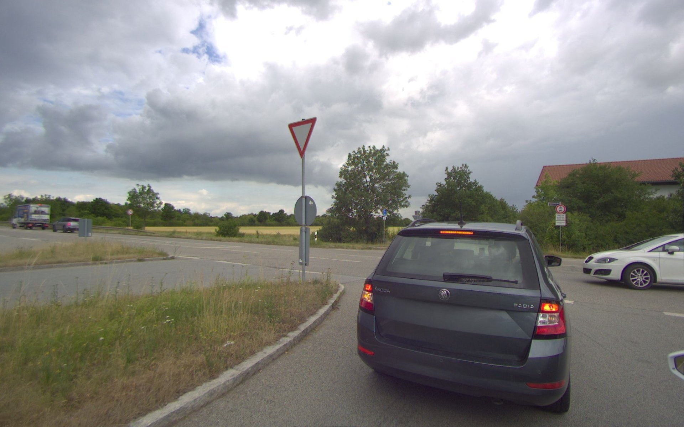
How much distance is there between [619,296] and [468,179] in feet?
123

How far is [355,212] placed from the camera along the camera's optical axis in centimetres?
3386

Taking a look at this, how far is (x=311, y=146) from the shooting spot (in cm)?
716

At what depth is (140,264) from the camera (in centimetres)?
1036

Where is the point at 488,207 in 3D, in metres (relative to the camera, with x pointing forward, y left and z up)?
(63.35, -26.09, 1.45)

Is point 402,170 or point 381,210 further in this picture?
point 402,170

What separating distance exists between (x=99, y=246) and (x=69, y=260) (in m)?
2.07

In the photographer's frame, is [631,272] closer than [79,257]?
Yes

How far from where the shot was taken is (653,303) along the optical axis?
259 inches

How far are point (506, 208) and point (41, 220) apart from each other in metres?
76.0

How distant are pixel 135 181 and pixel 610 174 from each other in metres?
54.5

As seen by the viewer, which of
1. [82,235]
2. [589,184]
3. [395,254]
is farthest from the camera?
[589,184]

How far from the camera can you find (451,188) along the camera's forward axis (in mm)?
42016

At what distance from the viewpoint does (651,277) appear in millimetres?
8941

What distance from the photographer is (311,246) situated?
21.4 meters

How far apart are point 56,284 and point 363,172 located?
26.6 metres

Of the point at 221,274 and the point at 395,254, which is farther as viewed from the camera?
the point at 221,274

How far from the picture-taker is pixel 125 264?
10.2 m

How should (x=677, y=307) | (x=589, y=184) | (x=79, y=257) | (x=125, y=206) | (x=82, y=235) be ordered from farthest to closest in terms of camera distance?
(x=125, y=206) → (x=589, y=184) → (x=82, y=235) → (x=79, y=257) → (x=677, y=307)

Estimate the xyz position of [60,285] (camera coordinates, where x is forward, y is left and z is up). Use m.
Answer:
(7.25, 5.88, -1.37)

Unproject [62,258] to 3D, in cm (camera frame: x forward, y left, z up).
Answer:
(1032, 830, -119)

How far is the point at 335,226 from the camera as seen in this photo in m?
32.9

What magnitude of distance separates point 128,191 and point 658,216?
182ft
